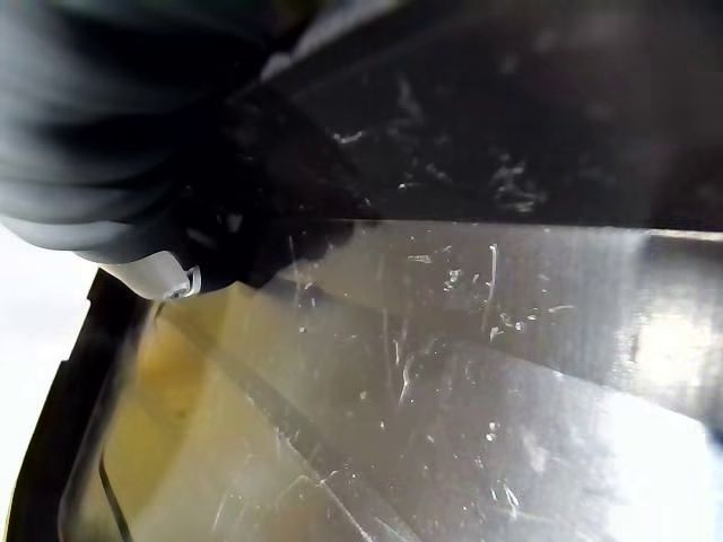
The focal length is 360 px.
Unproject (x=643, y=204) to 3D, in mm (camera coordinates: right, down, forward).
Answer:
(41, -11, 49)

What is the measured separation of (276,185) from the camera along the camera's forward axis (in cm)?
8.5

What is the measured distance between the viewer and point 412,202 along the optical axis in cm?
7.1

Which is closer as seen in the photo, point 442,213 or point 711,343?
point 711,343

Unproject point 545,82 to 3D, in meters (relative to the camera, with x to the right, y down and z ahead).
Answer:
(0.022, -0.022, 0.039)

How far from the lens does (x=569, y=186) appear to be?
0.166ft

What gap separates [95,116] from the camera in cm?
5.0

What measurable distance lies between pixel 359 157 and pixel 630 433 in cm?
5.6

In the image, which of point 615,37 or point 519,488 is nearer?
point 615,37

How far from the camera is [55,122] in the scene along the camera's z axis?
0.05 meters

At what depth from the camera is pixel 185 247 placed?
0.10m

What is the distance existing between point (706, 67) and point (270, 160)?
6.4 centimetres

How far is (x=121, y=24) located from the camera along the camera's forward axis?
41 mm

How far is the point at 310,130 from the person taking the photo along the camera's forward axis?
60 mm

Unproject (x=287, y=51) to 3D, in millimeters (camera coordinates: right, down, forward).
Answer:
(-7, -31, 47)

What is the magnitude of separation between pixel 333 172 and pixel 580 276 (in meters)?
0.05

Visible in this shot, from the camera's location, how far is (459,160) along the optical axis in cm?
5.4

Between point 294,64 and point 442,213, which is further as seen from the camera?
point 442,213

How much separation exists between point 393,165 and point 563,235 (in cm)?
3.0

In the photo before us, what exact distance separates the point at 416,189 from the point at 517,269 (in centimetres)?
2.3
